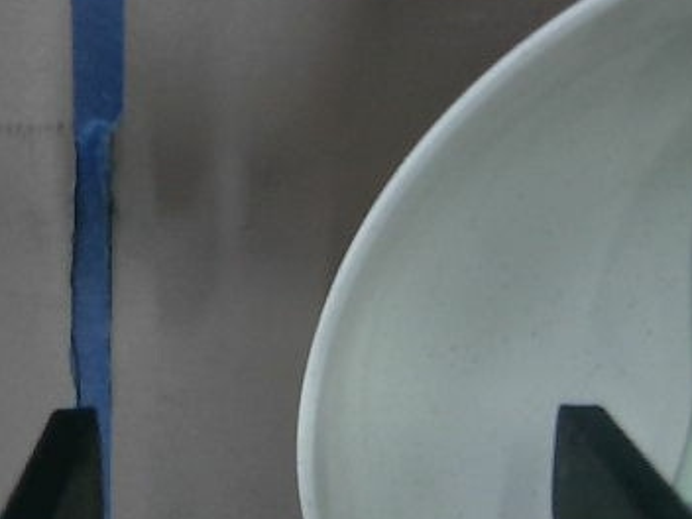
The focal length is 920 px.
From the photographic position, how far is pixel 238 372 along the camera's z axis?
20.3 centimetres

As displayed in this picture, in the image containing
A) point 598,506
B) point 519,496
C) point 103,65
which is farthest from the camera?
point 519,496

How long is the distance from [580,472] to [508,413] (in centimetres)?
7.3

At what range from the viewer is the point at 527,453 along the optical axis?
217 millimetres

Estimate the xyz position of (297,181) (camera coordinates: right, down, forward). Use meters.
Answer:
(-0.010, -0.016, 0.186)

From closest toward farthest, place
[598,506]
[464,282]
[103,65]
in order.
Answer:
[598,506], [103,65], [464,282]

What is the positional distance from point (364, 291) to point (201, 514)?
7.0 cm

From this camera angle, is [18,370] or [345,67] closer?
[345,67]

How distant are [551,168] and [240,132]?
0.206 ft

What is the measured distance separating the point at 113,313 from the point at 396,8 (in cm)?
8.7

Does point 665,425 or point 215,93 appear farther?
point 665,425

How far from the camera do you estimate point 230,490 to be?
216mm

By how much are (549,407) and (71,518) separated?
0.399 ft

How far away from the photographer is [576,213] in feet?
0.64

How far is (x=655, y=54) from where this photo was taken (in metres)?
0.18

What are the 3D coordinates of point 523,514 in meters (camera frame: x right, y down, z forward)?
(0.041, 0.060, 0.224)

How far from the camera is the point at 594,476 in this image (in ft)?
0.44

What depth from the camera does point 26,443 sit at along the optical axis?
207 millimetres

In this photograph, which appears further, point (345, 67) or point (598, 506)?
point (345, 67)

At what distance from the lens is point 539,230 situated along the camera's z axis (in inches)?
7.66

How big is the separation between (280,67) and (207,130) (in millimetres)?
19

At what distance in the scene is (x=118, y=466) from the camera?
0.21 meters

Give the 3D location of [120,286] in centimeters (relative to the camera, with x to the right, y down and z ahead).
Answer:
(-4.8, 0.6, 19.3)
